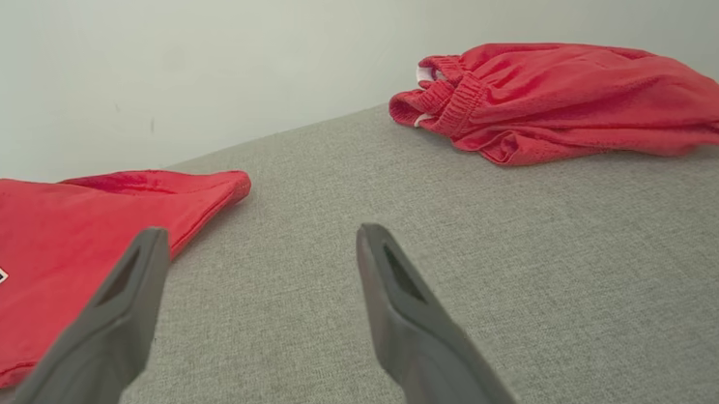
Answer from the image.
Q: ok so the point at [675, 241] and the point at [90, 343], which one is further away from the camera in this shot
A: point at [675, 241]
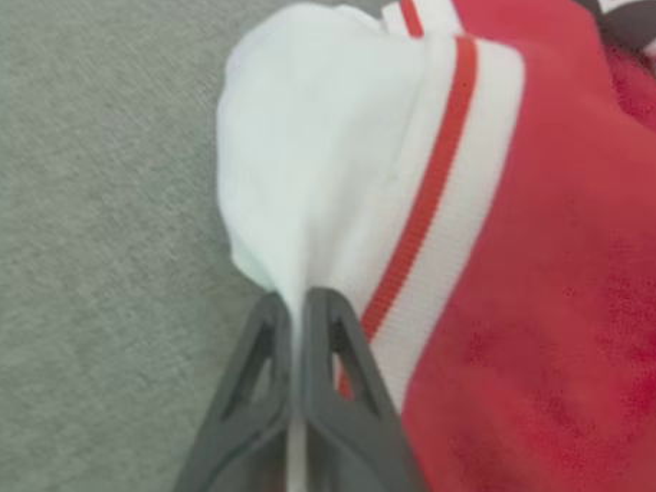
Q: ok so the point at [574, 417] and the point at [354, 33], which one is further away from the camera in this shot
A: point at [354, 33]
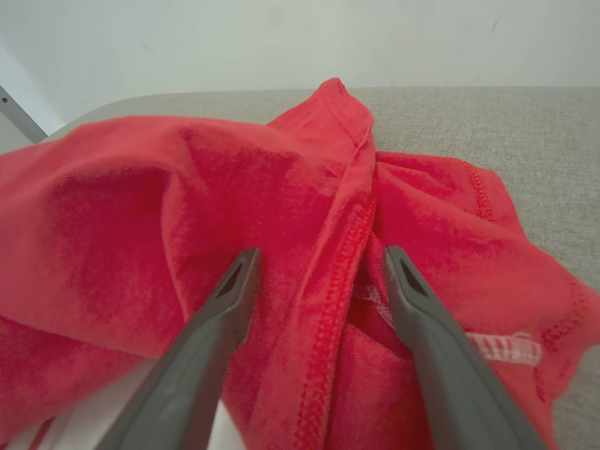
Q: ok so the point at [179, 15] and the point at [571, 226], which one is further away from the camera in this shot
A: point at [179, 15]
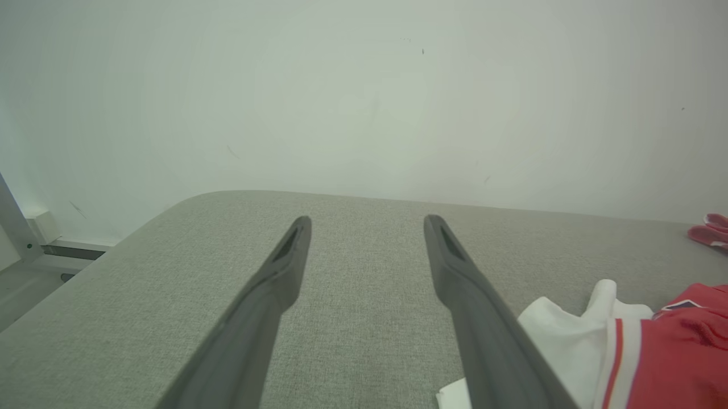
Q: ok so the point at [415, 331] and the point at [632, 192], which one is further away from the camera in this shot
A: point at [632, 192]
